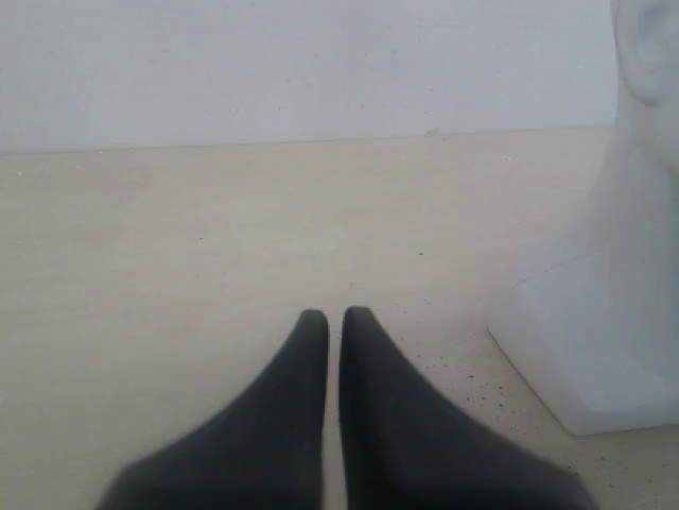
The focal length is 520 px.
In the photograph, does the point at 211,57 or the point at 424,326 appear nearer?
the point at 424,326

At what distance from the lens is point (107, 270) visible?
0.47m

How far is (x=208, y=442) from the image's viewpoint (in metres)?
0.06

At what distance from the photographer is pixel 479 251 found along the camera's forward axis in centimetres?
50.4

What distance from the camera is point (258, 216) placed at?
1.841ft

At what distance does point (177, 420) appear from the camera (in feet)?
1.10

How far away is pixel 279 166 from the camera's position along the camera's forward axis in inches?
26.62

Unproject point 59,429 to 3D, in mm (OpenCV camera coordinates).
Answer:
(-172, 122, 327)

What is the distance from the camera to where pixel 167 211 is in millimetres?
566

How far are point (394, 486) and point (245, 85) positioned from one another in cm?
69.4

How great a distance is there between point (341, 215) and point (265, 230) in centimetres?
8.5

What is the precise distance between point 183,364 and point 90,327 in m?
0.09

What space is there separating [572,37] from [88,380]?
72.4cm

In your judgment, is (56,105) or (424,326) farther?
(56,105)

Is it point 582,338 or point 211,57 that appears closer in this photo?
point 582,338

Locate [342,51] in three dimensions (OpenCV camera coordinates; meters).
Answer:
(0.006, -0.240, 0.698)

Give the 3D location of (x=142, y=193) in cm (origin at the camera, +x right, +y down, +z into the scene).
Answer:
(-22.4, -4.4, 60.3)

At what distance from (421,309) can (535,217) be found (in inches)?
8.31

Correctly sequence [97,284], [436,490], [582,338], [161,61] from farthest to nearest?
[161,61] → [97,284] → [582,338] → [436,490]

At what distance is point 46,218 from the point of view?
55.3cm

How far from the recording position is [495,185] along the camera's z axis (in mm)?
628

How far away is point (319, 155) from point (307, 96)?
8.7 cm

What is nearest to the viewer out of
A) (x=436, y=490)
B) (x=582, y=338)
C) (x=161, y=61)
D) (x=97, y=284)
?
(x=436, y=490)
